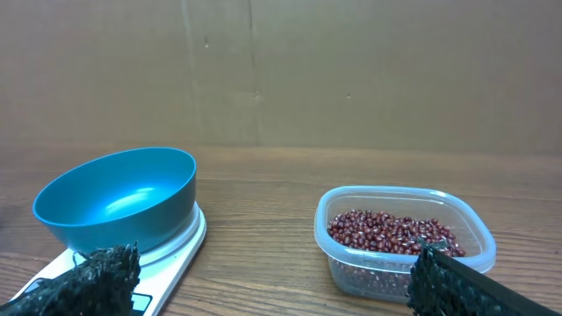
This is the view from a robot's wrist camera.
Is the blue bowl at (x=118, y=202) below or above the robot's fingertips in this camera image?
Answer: The blue bowl at (x=118, y=202) appears above the robot's fingertips in the camera image.
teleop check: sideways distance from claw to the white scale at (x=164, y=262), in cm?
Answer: That's 12.7 cm to the left.
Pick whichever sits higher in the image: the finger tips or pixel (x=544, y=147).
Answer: In the image, pixel (x=544, y=147) appears higher than the finger tips.
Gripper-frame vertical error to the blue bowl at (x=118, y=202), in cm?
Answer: The TCP, moving up or down in gripper coordinates to center on the blue bowl at (x=118, y=202), needs to go 14.5 cm down.
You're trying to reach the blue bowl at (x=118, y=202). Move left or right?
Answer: It's left for the blue bowl at (x=118, y=202).
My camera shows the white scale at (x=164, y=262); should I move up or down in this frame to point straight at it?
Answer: Go down to aim at the white scale at (x=164, y=262).
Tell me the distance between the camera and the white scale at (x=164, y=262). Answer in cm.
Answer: Maybe 31.3 cm.
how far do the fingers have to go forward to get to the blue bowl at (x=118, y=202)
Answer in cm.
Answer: 25.0 cm along the approach axis.
